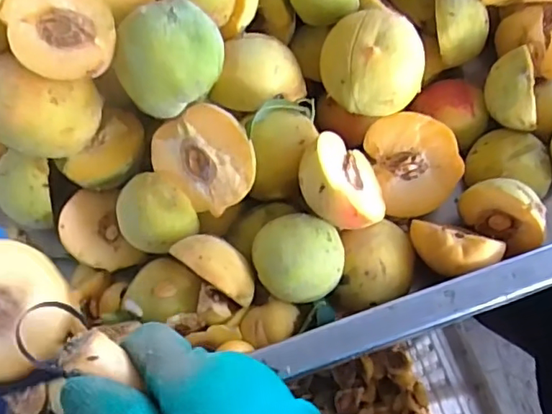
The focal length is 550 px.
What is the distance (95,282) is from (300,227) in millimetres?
144

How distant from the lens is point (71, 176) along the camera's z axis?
0.364 metres

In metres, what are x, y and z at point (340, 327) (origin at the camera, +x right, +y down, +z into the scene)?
(0.038, 0.071, 0.318)

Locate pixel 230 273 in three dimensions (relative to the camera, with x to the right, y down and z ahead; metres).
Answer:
(-0.026, 0.039, 0.322)

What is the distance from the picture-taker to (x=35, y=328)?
26.9 cm

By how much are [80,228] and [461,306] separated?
0.245 metres

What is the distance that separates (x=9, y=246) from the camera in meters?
0.273

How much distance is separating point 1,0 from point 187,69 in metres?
0.103

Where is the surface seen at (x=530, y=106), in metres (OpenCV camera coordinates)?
(0.167, -0.066, 0.354)

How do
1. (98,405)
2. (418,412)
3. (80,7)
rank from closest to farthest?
(98,405)
(80,7)
(418,412)

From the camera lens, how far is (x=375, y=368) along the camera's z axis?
2.100ft

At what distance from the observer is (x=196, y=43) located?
31.2cm

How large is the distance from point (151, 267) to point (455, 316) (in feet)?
0.630

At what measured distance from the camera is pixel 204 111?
331mm

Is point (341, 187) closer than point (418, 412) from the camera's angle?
Yes

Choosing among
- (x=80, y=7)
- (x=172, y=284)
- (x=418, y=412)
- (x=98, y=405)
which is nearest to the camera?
(x=98, y=405)

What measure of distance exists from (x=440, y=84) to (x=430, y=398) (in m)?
0.356

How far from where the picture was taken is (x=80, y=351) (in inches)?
9.39

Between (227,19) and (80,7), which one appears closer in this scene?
(80,7)

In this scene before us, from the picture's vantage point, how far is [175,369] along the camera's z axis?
9.19 inches

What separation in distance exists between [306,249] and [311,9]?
161 mm

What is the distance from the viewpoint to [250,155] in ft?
1.081
